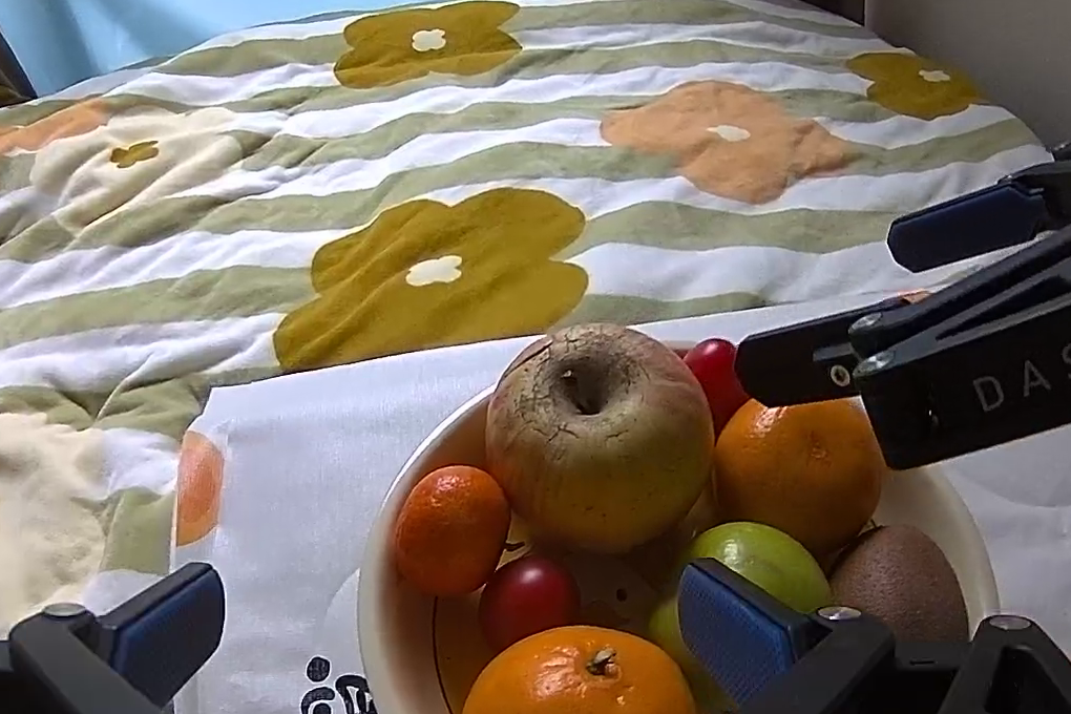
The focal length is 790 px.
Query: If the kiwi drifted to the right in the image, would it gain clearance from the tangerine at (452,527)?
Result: yes
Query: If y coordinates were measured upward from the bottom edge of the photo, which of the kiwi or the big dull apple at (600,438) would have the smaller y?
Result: the kiwi
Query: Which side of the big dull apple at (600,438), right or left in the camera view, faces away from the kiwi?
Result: left
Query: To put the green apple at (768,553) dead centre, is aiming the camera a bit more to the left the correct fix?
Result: no
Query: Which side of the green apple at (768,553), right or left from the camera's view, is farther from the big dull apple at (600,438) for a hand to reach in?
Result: right
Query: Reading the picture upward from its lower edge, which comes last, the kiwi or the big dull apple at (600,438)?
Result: the big dull apple
